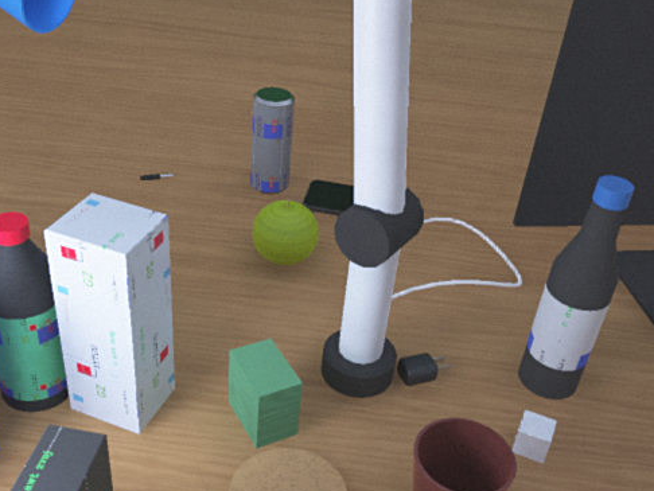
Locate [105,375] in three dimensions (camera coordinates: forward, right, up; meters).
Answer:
(0.676, -0.192, -0.113)

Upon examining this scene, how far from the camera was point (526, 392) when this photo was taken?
794 mm

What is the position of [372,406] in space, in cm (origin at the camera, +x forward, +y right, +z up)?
(75.8, 4.4, -15.6)

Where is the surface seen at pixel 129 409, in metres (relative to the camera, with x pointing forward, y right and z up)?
(0.689, -0.174, -0.145)

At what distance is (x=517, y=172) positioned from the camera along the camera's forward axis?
117.5cm

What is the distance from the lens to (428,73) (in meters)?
1.461

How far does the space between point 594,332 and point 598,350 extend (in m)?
0.124

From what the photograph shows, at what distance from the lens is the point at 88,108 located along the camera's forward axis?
48.35 inches

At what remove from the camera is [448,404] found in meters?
0.770

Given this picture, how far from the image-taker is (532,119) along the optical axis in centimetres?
133.5

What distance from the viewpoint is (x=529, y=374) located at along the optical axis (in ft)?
2.592

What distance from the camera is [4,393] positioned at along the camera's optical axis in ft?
2.332

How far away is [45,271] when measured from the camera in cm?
65.6
